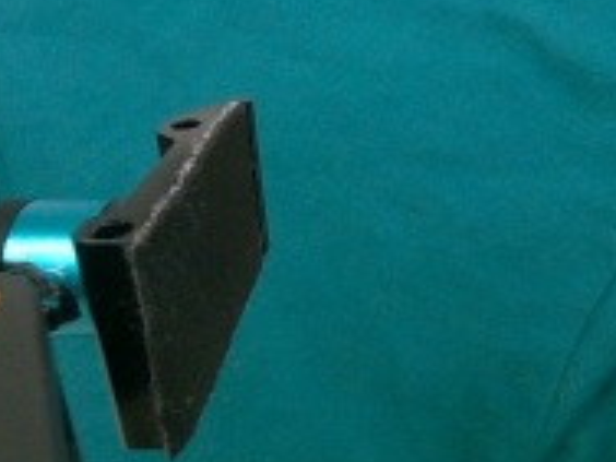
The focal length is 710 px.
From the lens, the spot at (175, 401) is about 0.087 m away.
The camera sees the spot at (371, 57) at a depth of 0.199 m.
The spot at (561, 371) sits 0.145 m from the camera.
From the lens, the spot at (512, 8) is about 0.192 m away.
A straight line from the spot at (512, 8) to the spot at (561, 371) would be 0.105 m long.
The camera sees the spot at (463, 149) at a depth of 0.176 m.
